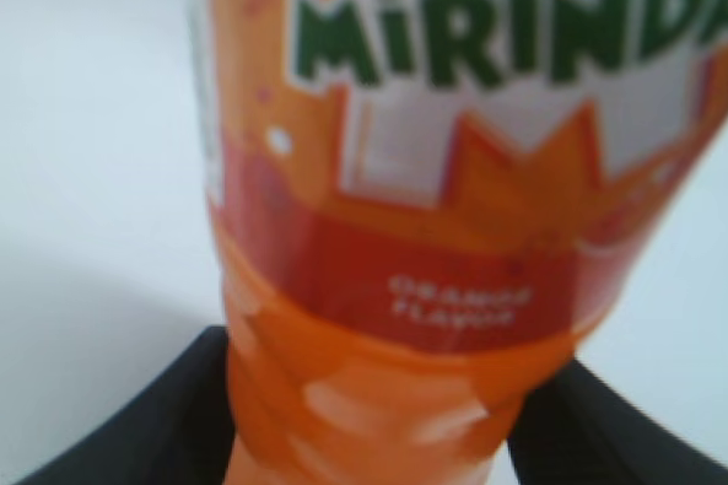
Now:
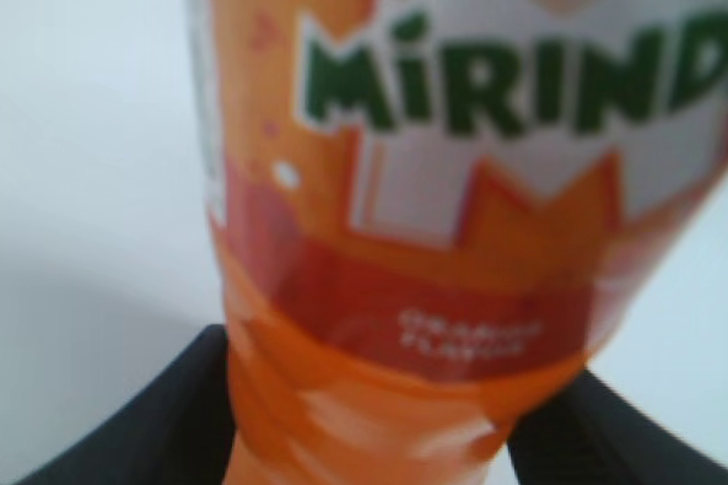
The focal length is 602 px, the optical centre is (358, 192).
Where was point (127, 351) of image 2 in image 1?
[128, 346]
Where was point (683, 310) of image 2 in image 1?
[683, 312]
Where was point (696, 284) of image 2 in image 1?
[696, 287]
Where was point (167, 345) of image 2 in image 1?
[168, 340]
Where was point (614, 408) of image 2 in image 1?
on the gripper
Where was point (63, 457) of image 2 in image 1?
on the gripper
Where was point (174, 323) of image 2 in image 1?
[176, 318]
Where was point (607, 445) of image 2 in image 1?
on the gripper
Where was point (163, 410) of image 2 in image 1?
on the gripper
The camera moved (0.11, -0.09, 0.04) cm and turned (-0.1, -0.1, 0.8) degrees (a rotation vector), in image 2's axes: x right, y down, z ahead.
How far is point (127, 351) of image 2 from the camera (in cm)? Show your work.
Same point in image 1: (128, 346)
Lens distortion: small
Corrected for the turn = (128, 346) rotated by (0.1, 0.1, -0.8) degrees = (131, 348)
Parallax in x = 131 - 127 = 4 px, too small to triangulate
Depth ≈ 17.2 cm
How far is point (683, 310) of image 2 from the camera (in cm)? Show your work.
Same point in image 1: (683, 312)
Lens distortion: small
Corrected for the turn = (683, 312) rotated by (0.1, 0.1, -0.8) degrees = (686, 306)
Parallax in y = 306 - 310 = -4 px, too small to triangulate
Depth ≈ 19.9 cm
